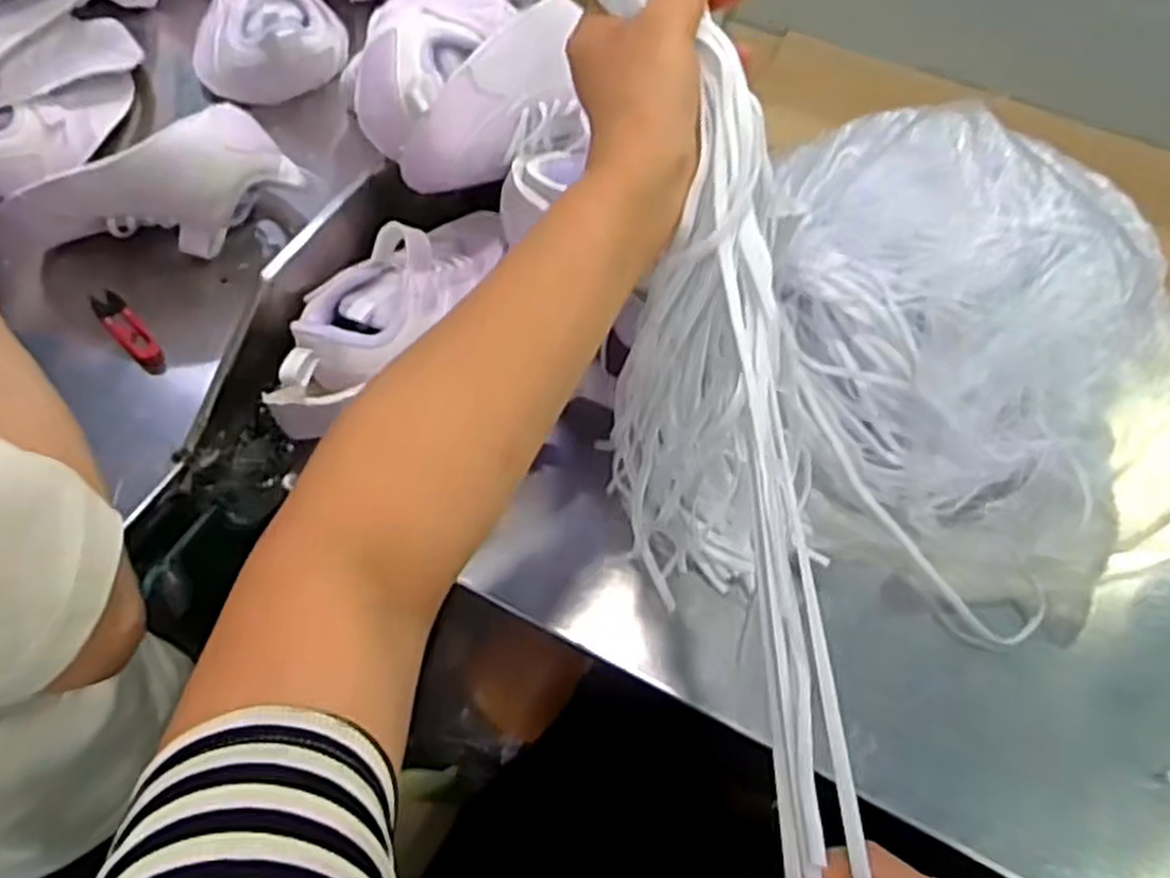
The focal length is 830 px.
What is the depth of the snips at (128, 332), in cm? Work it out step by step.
Opposite edges: (92, 296), (160, 374)
Actual size ≈ 8.2 cm
Size in pixels = √((160 - 92)² + (374 - 296)²) = 103 px
Distance = focal length · actual size / size in pixels = 830 · 8.2 / 103 = 66.1 cm
